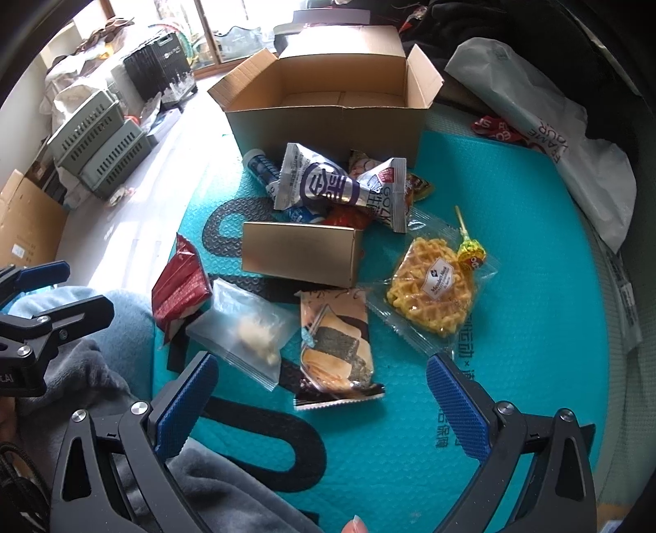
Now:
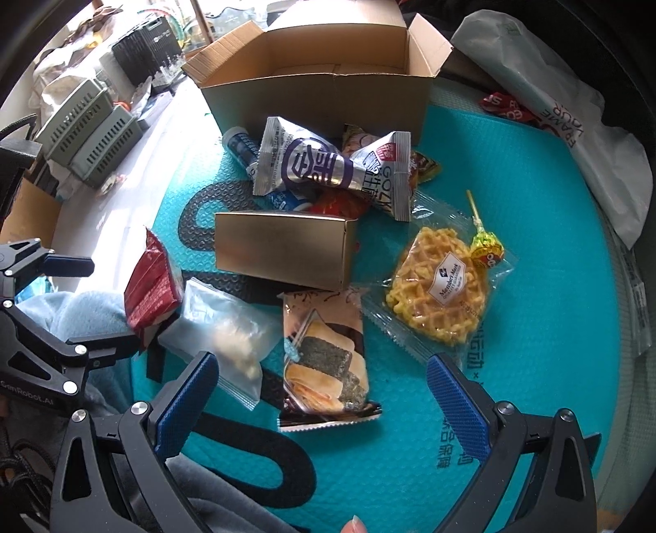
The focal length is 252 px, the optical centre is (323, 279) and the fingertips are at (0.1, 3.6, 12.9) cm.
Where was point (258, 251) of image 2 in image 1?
[280, 255]
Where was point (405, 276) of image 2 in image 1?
[402, 276]
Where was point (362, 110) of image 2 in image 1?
[366, 138]
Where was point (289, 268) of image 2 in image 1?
[306, 269]
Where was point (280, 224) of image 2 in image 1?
[299, 232]
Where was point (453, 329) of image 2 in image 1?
[444, 320]
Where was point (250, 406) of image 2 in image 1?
[270, 388]
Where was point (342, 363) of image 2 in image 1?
[350, 348]
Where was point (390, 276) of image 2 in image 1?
[390, 277]
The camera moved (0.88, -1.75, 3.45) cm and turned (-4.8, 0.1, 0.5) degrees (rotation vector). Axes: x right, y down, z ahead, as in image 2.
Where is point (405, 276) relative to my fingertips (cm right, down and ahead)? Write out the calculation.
In image 1: (402, 276)
Lens distortion: small
Corrected for the turn = (402, 276) rotated by (4.8, -0.1, -0.5) degrees = (402, 254)
Disparity in y = 254 - 276 = -22 px
Pixels from centre = 254 - 279 = -25 px
Depth = (focal length * move down - pixels from centre * move ahead) / disparity = (252 * (-1.75) - (-25) * 3.45) / (-22) = (-441 - (-86.25)) / (-22) = -354.75 / (-22) = 16.1 cm
Right of the camera: about 5.4 cm
Down from the camera: about -0.2 cm
Offset = (right, down, depth) - fingertips = (5.4, -0.2, 16.1) - (0.1, 3.6, 12.9) = (5.3, -3.8, 3.2) cm
Between the fingers? no
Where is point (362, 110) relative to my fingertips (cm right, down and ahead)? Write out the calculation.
In image 1: (366, 138)
Lens distortion: too large to triangulate
Estimated depth: about 20.0 cm
Right of the camera: about 3.7 cm
Down from the camera: about -16.2 cm
Offset = (right, down, depth) - fingertips = (3.7, -16.2, 20.0) - (0.1, 3.6, 12.9) = (3.6, -19.8, 7.1) cm
Between the fingers? no
